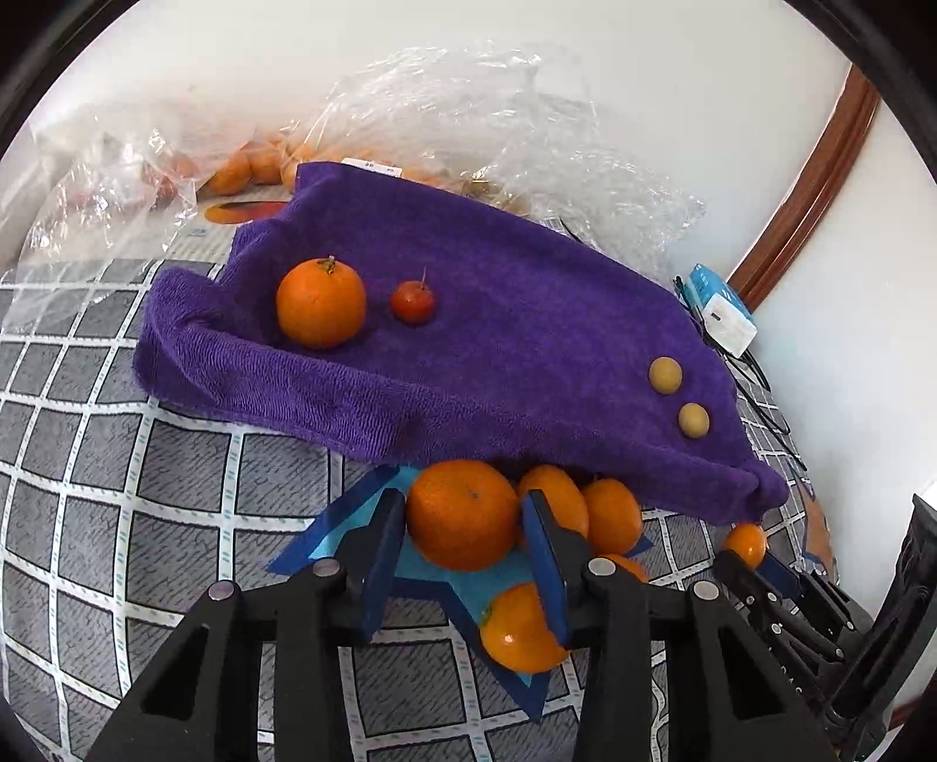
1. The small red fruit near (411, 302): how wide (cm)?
Around 2.3 centimetres
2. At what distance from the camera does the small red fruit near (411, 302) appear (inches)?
Around 7.0 inches
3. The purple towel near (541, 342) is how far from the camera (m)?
Around 0.221 metres
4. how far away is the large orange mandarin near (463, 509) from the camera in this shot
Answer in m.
Around 0.111 metres
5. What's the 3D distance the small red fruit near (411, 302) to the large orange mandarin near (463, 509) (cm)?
Around 11.1 centimetres
